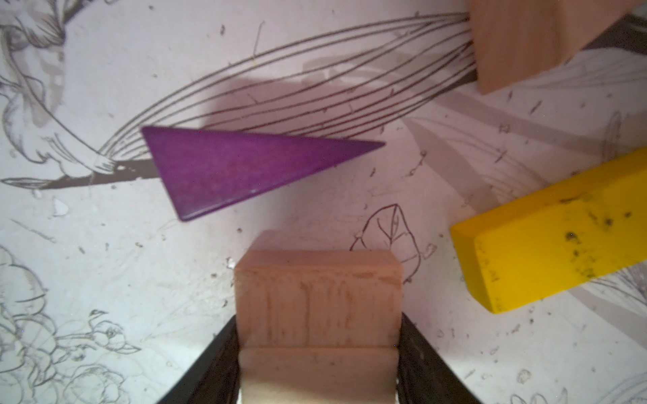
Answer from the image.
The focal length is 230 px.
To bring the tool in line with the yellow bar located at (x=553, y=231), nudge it right.
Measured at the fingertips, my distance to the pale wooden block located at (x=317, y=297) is 0.024 m.
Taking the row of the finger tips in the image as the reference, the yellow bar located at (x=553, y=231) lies above it.
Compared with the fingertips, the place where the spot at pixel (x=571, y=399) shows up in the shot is lower.
